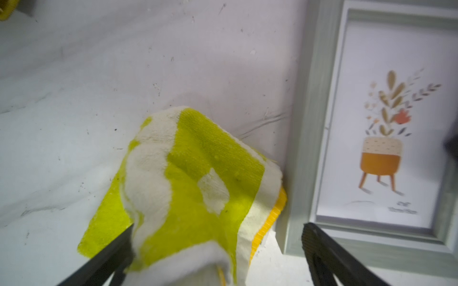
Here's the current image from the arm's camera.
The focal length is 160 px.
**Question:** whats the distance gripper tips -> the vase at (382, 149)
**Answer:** 135 millimetres

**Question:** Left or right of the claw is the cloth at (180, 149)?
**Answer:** Left

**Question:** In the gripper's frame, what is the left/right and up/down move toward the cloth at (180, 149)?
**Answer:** Left: 30 millimetres, up: 37 millimetres

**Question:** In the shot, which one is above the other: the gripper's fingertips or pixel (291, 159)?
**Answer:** Pixel (291, 159)

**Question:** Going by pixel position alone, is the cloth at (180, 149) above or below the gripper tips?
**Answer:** Above

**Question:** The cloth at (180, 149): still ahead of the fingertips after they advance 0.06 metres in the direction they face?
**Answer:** No

